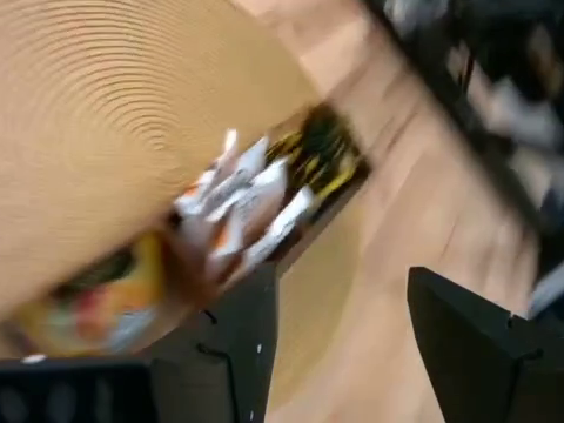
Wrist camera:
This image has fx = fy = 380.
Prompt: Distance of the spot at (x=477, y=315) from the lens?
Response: approximately 2.8 inches

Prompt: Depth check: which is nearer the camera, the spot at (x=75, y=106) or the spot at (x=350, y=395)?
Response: the spot at (x=75, y=106)

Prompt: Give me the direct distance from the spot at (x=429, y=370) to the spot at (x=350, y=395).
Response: approximately 11.0 inches

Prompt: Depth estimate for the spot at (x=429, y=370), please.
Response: approximately 3.5 inches

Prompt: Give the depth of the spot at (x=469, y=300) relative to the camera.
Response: approximately 3.1 inches

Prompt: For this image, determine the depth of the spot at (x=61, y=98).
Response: approximately 10.4 inches

